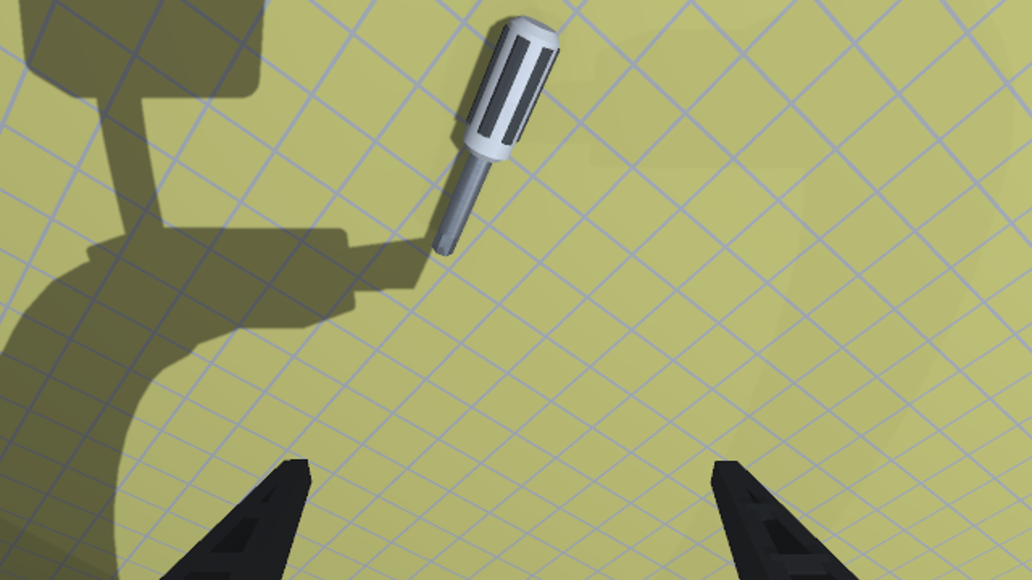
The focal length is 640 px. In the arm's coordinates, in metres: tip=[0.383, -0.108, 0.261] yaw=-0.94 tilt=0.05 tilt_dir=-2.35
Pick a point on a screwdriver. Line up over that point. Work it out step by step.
Screwdriver: pixel (499, 115)
Where the gripper would land: (509, 158)
Error right in the picture ≈ -0.005 m
Error up in the picture ≈ 0.024 m
Picture right, in the arm's axes = (cos(yaw), sin(yaw)) = (cos(-0.94), sin(-0.94)) = (0.590, -0.808)
Picture up, in the arm's axes = (-sin(yaw), cos(yaw)) = (0.808, 0.590)
Move = error right * picture right + error up * picture up = -0.005 * (0.590, -0.808) + 0.024 * (0.808, 0.590) = (0.016, 0.018) m
Goal = tip + move = (0.383, -0.108) + (0.016, 0.018) = (0.399, -0.090) m
Distance to move = sqrt(0.016^2 + 0.018^2) = 0.024 m
Already lined up (within 0.02 m)? 0.024 >= 0.02, so no
